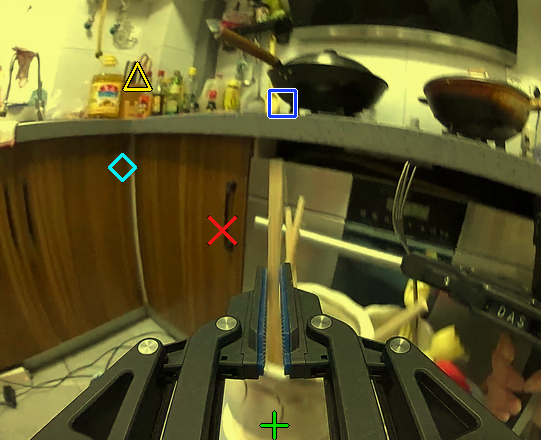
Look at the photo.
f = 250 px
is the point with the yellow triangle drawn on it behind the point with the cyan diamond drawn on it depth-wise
Yes

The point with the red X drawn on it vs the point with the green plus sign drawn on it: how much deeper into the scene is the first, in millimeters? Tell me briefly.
Around 449 mm, I think.

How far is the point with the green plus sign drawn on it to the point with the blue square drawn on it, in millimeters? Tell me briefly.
Around 1087 mm, point to point.

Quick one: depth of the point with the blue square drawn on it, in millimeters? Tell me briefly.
Somewhere near 1005 mm.

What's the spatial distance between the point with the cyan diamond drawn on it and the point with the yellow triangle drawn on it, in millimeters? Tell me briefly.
They're about 584 mm apart.

